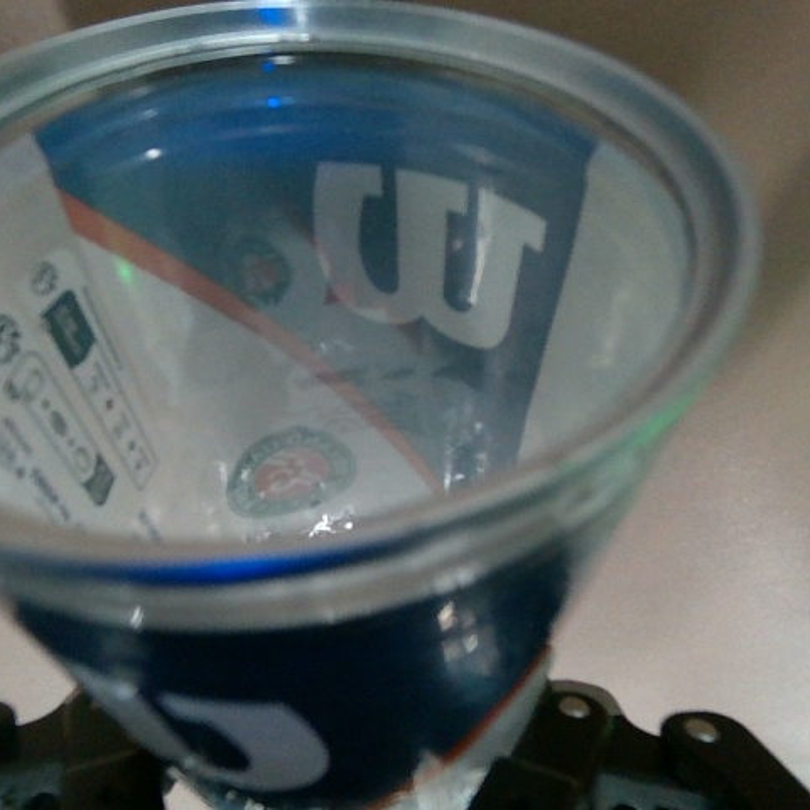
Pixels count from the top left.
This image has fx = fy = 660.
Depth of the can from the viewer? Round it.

about 14 centimetres

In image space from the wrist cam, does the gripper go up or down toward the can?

up

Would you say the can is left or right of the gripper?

left

